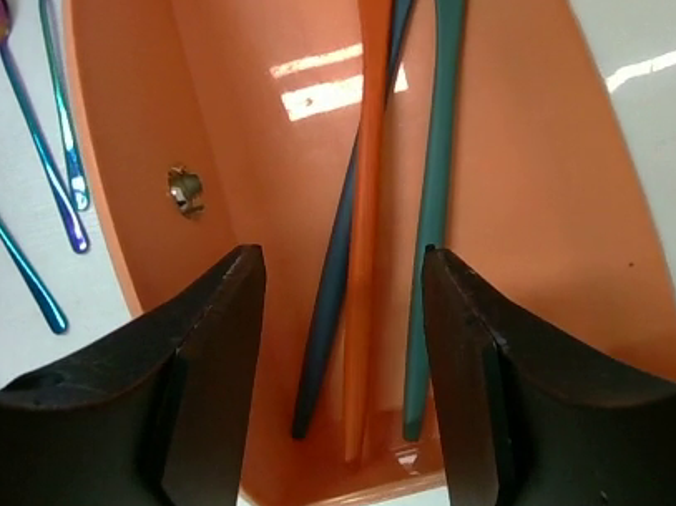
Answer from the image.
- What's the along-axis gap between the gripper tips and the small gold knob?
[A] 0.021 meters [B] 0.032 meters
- B
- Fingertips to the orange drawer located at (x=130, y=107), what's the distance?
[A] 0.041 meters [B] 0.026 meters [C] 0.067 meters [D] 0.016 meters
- C
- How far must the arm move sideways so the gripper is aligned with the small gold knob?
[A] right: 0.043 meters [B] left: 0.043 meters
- B
